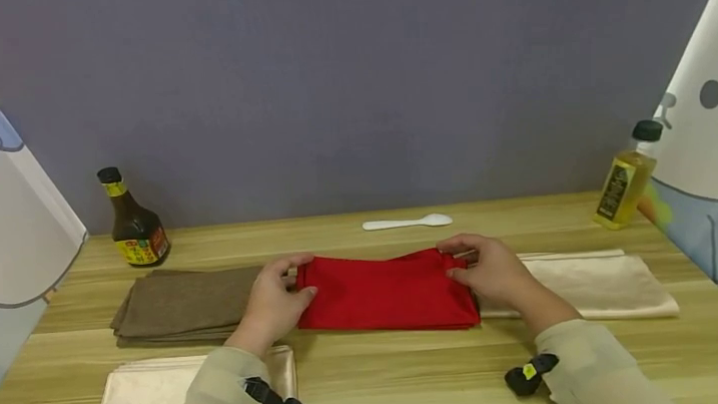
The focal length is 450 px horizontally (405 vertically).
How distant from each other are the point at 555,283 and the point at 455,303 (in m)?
0.154

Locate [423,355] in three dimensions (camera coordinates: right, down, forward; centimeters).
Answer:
(8.1, 21.7, 59.7)

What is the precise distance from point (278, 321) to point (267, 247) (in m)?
0.236

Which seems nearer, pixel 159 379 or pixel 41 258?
pixel 159 379

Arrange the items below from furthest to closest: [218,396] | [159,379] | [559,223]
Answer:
[559,223] → [159,379] → [218,396]

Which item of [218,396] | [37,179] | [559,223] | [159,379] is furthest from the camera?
[559,223]

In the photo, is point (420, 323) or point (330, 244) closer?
point (420, 323)

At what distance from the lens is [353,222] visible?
2.709ft

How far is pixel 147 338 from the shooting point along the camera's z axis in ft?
2.013

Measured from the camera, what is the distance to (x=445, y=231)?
771 millimetres

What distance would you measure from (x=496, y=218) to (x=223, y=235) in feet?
1.602

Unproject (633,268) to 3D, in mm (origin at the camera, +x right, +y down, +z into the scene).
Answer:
(389, 104, 694)

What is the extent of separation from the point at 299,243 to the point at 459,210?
314 millimetres

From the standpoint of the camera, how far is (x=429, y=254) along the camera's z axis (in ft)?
2.277

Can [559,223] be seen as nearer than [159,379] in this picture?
No

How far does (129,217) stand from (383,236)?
41.6 centimetres

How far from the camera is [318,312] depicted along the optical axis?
2.114 feet

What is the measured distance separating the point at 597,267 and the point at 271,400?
0.501 m

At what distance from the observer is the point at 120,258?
2.569 ft

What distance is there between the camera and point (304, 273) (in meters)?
0.664

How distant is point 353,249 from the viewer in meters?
0.709

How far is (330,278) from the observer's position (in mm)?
665

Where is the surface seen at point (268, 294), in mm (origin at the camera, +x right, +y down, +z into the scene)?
(-113, 127, 558)
